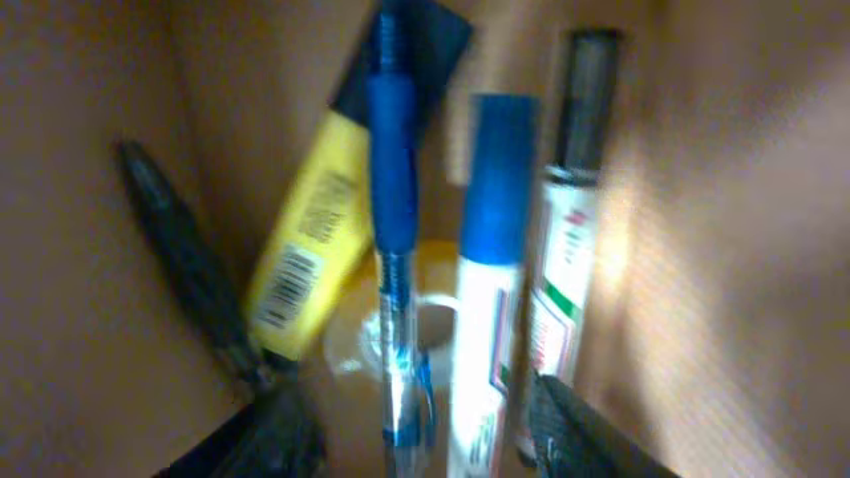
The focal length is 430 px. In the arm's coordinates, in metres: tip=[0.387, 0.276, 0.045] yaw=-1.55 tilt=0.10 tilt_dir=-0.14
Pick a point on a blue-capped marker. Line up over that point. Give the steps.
Blue-capped marker: pixel (494, 266)
Spot straight below the gripper: (419, 319)
Offset right in the image ≈ 0.018 m
Offset up in the image ≈ 0.023 m
Image right, in the arm's axes = (cos(yaw), sin(yaw)) = (cos(-1.55), sin(-1.55)) = (0.021, -1.000)
Image up, in the arm's axes = (-sin(yaw), cos(yaw)) = (1.000, 0.021)
Move = offset right · image right + offset up · image up = 0.018 · (0.021, -1.000) + 0.023 · (1.000, 0.021) = (0.023, -0.018) m
Target = tip + move = (0.387, 0.276) + (0.023, -0.018) = (0.410, 0.258) m
Length of the move = √(0.023² + (-0.018)²) = 0.029 m
Lined up before the move (within 0.02 m)? 0.029 ≥ 0.02, so no
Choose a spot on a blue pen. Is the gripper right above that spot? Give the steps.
Blue pen: pixel (387, 199)
Spot straight below the gripper: (419, 319)
Offset right in the image ≈ -0.008 m
Offset up in the image ≈ 0.039 m
Image right, in the arm's axes = (cos(yaw), sin(yaw)) = (cos(-1.55), sin(-1.55)) = (0.021, -1.000)
Image up, in the arm's axes = (-sin(yaw), cos(yaw)) = (1.000, 0.021)
Move = offset right · image right + offset up · image up = -0.008 · (0.021, -1.000) + 0.039 · (1.000, 0.021) = (0.039, 0.009) m
Target = tip + move = (0.387, 0.276) + (0.039, 0.009) = (0.426, 0.285) m
Length of the move = √(0.039² + 0.009²) = 0.040 m
Lined up (within 0.02 m)? 0.040 ≥ 0.02, so no
